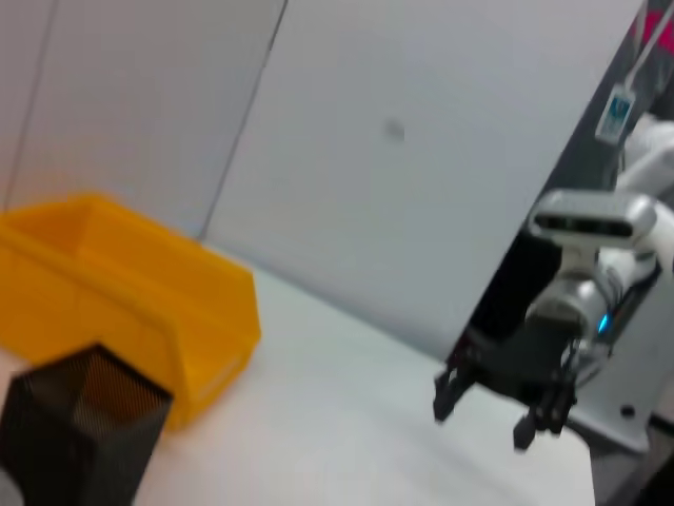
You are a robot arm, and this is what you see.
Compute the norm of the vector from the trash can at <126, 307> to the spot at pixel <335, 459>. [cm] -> The distance is about 24.3 centimeters.
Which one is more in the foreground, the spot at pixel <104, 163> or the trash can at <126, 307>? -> Looks like the trash can at <126, 307>.
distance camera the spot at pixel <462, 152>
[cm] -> I'd say 82.8 centimeters.
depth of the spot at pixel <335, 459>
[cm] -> Close to 59.9 centimeters.
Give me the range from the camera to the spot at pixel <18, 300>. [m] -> Roughly 0.536 meters from the viewpoint.
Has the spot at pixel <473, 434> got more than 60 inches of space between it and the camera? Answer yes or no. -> no
